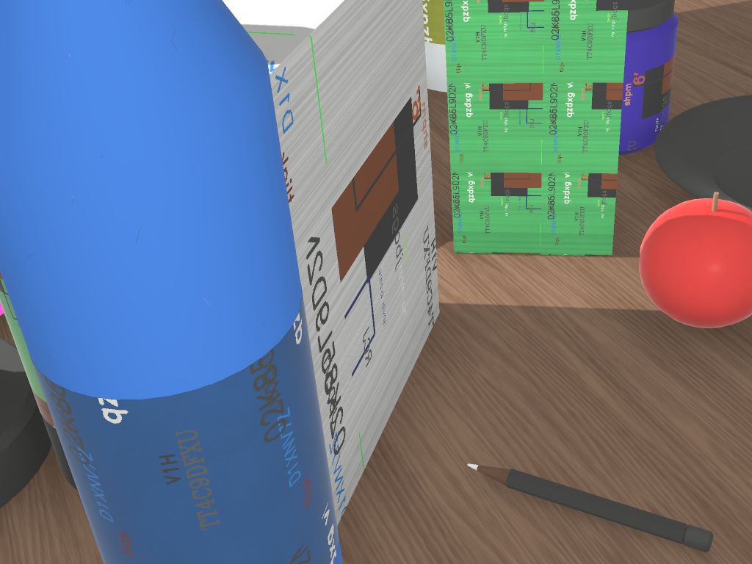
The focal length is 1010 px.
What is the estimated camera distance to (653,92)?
67.4 cm

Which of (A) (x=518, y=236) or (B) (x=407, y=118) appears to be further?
(A) (x=518, y=236)

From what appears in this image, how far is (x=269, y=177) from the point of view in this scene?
0.929ft

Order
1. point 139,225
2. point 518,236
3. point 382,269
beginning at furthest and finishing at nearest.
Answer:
point 518,236
point 382,269
point 139,225

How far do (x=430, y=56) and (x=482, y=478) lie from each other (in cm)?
42.9

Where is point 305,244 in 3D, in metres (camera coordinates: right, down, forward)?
(-0.026, -0.014, 0.369)

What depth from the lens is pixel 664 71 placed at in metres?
0.67

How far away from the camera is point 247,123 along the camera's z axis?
0.875ft

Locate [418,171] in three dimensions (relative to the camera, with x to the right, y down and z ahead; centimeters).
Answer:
(2.1, -5.4, 49.3)

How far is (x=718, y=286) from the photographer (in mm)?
500

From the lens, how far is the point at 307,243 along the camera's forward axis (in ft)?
1.22

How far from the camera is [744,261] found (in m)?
0.50

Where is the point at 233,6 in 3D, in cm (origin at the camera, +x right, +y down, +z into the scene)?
(-5.4, -10.4, 38.1)

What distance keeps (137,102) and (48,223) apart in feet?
0.13

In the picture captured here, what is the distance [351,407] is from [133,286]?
19.2cm

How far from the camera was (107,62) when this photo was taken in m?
0.24

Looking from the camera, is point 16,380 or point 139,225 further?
point 16,380

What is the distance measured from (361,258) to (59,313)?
0.18 meters

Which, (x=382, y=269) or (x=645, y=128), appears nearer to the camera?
(x=382, y=269)

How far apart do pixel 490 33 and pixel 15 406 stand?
0.30m

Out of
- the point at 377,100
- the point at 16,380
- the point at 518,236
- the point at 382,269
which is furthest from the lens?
the point at 518,236

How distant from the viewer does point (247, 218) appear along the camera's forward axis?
277mm

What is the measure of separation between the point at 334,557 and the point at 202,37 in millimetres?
209
